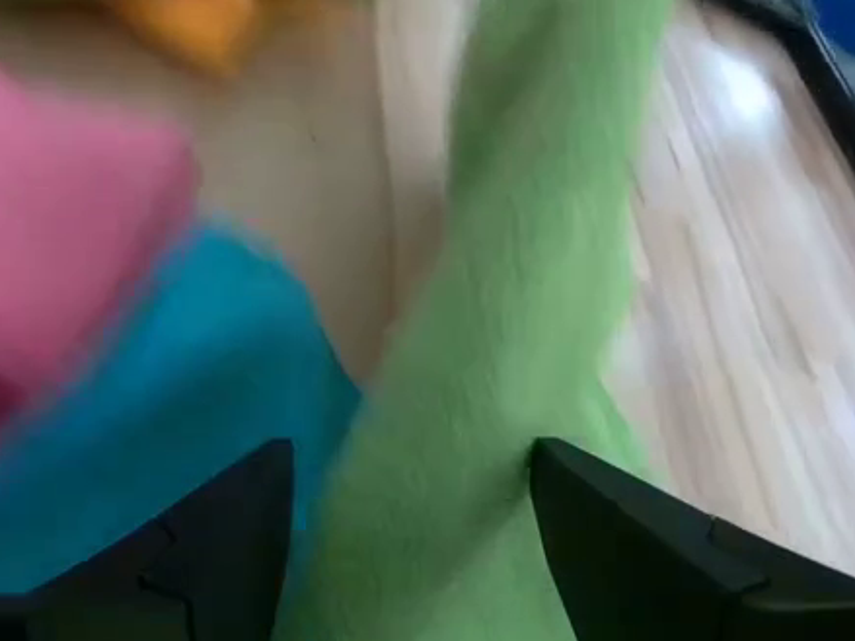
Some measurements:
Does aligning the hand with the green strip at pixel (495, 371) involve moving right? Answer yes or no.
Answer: Yes.
